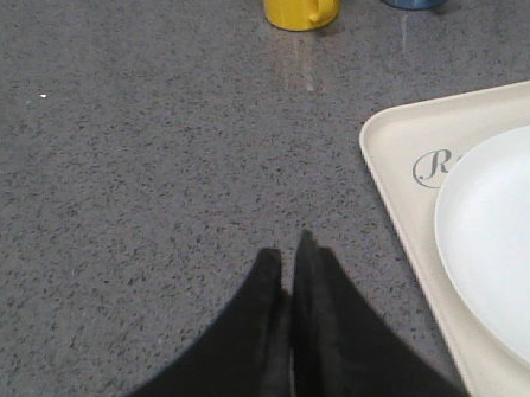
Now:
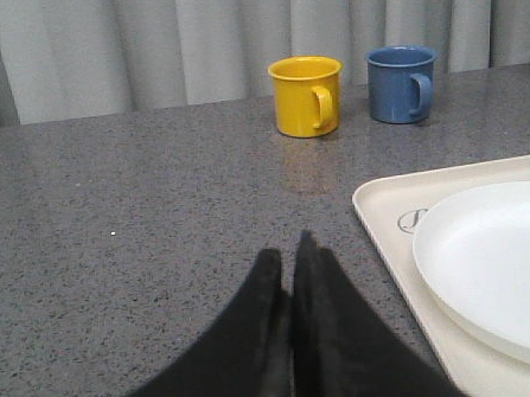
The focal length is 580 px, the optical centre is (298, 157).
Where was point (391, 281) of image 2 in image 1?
[405, 259]
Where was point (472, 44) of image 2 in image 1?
out of view
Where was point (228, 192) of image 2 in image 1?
[209, 117]
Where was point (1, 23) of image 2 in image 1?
out of view
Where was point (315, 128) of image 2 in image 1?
[312, 21]
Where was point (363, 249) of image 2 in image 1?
[372, 210]
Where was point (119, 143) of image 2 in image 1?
[75, 35]
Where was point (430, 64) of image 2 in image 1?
out of view
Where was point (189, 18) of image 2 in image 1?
out of view
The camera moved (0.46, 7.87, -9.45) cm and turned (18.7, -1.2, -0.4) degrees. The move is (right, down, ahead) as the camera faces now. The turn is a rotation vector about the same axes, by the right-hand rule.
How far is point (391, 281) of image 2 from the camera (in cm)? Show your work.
In image 1: (405, 259)
Lens distortion: small
With the camera's turn undone = (405, 259) rotated by (-18.7, 1.2, 0.4) degrees = (430, 476)
Shift in y = 476 - 281 = 195 px
Pixels from centre = 476 - 157 = 319 px
Depth = (focal length * move down - pixels from centre * move ahead) / shift = (580 * 7.87 - 319 * (-9.45)) / 195 = (4564.6 - (-3014.55)) / 195 = 7579.15 / 195 = 38.9 cm
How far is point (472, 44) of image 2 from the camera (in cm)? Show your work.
In image 1: out of view, so can't triangulate
Estimated depth ≈ 77.0 cm
